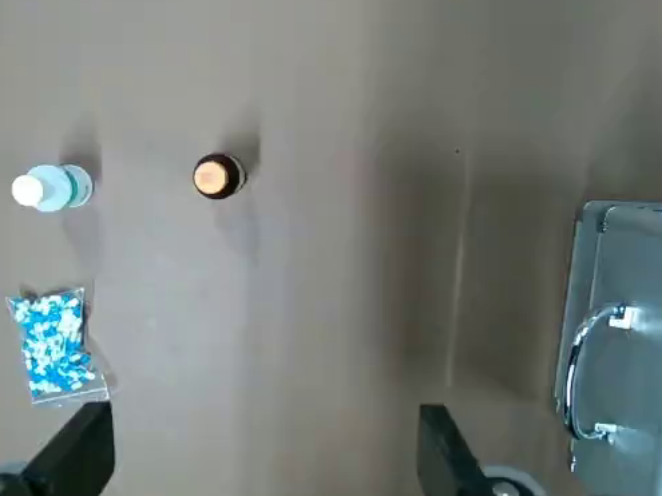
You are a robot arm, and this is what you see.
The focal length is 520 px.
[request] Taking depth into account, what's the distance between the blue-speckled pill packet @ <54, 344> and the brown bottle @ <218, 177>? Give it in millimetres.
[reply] 294 mm
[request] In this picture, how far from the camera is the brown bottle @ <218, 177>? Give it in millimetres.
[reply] 468 mm
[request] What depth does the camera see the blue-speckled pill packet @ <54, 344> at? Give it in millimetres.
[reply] 570 mm
